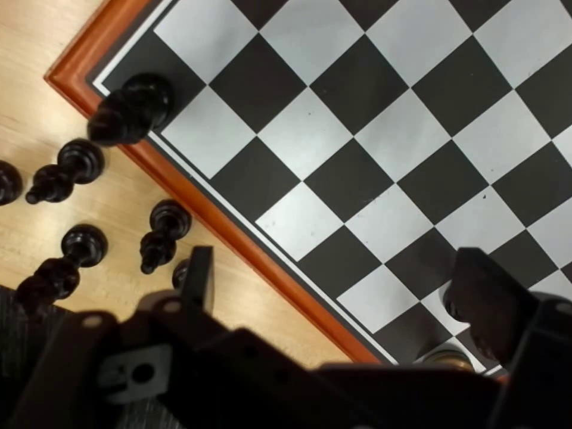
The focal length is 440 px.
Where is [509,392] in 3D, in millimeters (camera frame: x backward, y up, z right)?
(-79, -31, 39)

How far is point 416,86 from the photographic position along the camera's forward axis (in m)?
0.246

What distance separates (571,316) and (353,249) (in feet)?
0.556

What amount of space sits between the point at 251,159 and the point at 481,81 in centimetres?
13.3

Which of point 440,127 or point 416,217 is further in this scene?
point 416,217

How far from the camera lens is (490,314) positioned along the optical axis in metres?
0.141

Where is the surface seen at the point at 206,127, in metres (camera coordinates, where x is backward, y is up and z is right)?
(-0.250, 0.050, -0.046)

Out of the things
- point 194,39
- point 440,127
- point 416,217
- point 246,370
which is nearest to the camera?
point 246,370

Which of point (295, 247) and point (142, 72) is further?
point (295, 247)

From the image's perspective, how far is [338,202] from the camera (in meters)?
0.270

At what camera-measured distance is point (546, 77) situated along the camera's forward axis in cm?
24.6

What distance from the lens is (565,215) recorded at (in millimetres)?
279

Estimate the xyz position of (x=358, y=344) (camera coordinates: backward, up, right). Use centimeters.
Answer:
(-31.8, -9.4, 5.1)

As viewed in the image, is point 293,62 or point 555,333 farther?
point 293,62

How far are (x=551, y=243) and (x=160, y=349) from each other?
267 mm

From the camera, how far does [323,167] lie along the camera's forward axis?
0.261 meters

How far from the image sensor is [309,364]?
0.343 metres

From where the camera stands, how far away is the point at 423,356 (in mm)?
317

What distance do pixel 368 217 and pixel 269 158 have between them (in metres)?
0.072

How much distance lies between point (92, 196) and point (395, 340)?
0.230 metres

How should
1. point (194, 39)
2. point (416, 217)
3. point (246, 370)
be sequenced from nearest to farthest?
point (246, 370)
point (194, 39)
point (416, 217)

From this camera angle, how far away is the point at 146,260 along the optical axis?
23.5 centimetres

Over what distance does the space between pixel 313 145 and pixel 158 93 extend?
0.091 m
